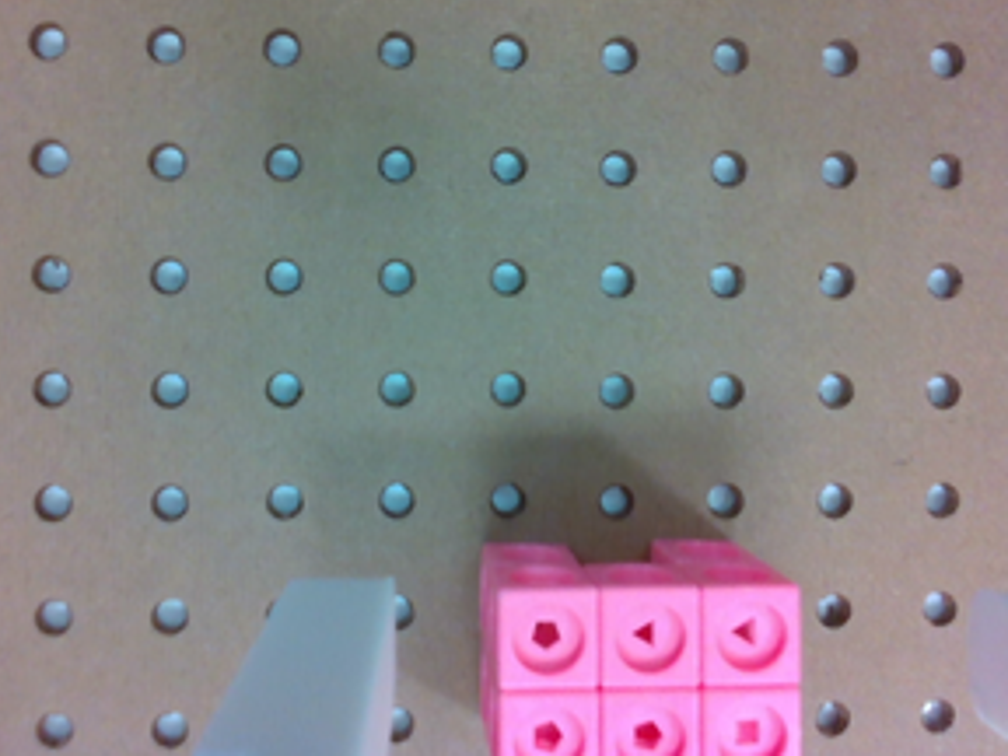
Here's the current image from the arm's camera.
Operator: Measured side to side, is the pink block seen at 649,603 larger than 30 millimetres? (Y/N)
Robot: N
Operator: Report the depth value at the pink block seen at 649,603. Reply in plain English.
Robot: The camera is separated from the pink block seen at 649,603 by 195 millimetres.
